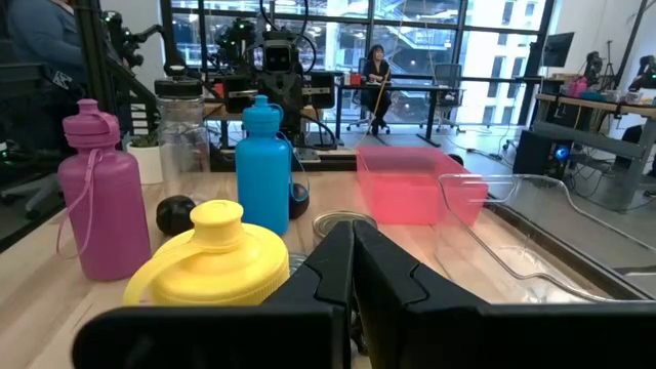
In a top-to-bottom list of what's in the photo, would the yellow bottle seen at (217, 249) be placed ahead of the cap seen at (262, 116)?
Answer: No.
If a marble started at the yellow bottle seen at (217, 249) and rolled straight toward the left edge of the photo, would it cross the photo's centre line?
Answer: No.
If a grayscale depth render shows close things white and distant things black, which would be blacker, the yellow bottle seen at (217, 249) or the cap seen at (262, 116)?
Answer: The cap.
